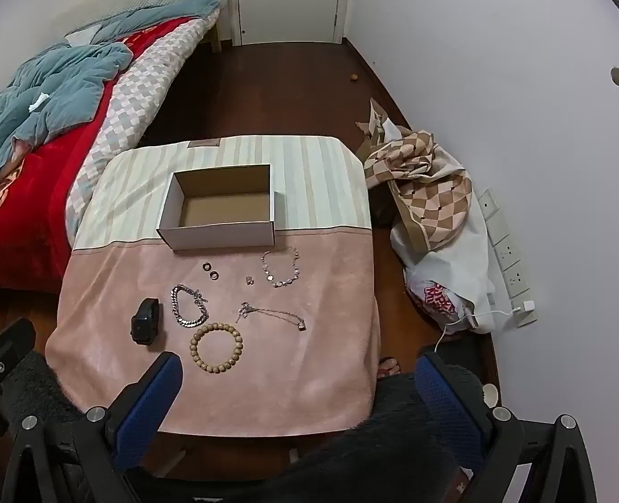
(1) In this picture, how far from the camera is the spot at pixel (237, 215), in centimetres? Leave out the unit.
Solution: 47.8
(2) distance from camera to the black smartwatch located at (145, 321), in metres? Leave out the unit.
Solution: 0.331
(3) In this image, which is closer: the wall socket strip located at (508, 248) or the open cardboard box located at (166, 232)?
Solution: open cardboard box
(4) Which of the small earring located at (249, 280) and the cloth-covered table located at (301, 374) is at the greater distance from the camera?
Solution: small earring
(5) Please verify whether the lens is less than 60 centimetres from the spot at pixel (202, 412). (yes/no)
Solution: yes
